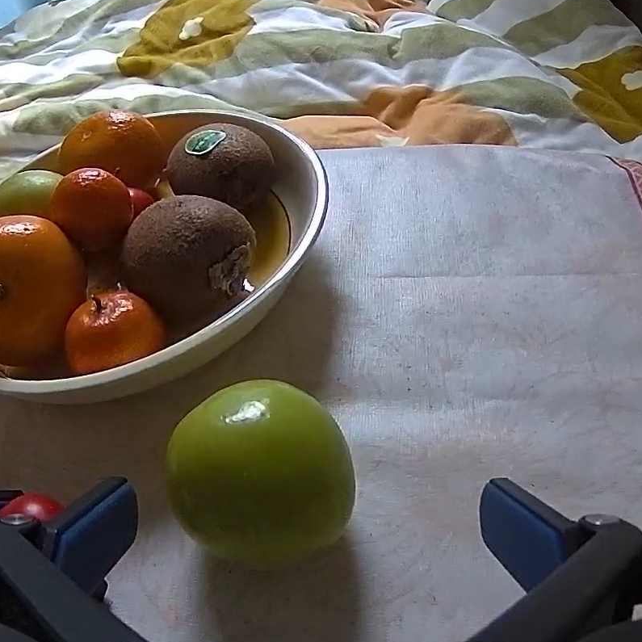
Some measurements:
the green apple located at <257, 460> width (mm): 52
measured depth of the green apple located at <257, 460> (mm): 155
